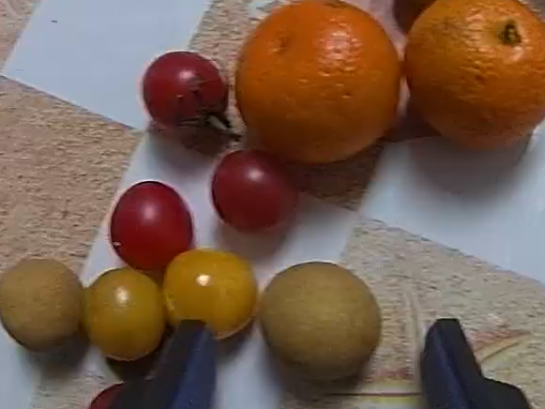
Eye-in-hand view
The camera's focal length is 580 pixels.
How wide do my fingers need to spread to hold the red tomato at (151, 230) (m)? Answer: 0.021
Quick one: depth of the red tomato at (151, 230) (m)? Answer: 0.132
Could you estimate how far the small yellow tomato at (125, 306) is from the camera (m)? Answer: 0.126
